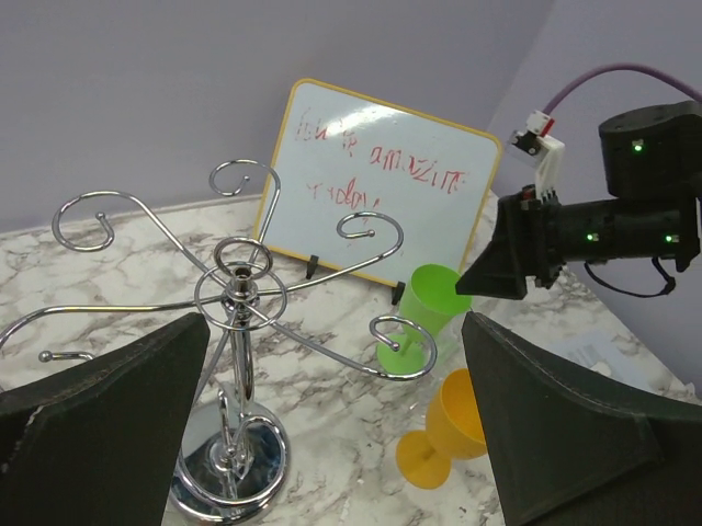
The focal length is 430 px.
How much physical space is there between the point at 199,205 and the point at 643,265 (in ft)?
2.759

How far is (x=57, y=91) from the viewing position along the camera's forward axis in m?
0.546

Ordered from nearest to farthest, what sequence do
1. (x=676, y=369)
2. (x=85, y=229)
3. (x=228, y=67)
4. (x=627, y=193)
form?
1. (x=627, y=193)
2. (x=228, y=67)
3. (x=85, y=229)
4. (x=676, y=369)

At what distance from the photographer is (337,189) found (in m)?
0.699

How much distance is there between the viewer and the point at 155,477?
110 millimetres

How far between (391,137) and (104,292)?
19.24 inches

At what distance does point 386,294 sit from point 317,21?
442mm

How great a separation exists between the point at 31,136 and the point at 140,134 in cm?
13.5

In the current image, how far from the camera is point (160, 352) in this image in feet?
0.370

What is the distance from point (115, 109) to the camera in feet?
1.958

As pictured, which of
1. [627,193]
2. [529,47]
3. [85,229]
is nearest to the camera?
[627,193]

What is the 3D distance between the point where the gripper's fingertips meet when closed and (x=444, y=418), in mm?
323

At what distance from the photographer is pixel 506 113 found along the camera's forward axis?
100.5cm

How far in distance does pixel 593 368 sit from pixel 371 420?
405 mm

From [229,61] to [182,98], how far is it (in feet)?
0.288

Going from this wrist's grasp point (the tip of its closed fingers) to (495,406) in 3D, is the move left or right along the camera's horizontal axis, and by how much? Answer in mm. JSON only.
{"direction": "right", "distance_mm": 45}

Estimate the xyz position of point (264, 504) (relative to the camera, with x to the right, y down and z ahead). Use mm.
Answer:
(-99, 260, 468)

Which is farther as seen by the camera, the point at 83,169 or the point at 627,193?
the point at 83,169

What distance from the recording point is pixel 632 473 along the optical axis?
60 mm

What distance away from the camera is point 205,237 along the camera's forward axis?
727 millimetres

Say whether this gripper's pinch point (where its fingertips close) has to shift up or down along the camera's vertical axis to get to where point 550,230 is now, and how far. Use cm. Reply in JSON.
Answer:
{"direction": "up", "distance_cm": 5.4}

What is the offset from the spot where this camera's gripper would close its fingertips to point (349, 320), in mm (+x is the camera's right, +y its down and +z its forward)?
(-2, 64, 532)

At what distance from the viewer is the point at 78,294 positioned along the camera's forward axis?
0.600 metres

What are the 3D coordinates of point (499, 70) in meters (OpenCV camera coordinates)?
(0.314, -0.429, 0.925)

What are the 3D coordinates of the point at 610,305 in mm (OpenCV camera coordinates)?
(531, 76, 885)

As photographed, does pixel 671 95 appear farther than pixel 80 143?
Yes

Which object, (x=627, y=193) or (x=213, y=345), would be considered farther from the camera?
(x=213, y=345)
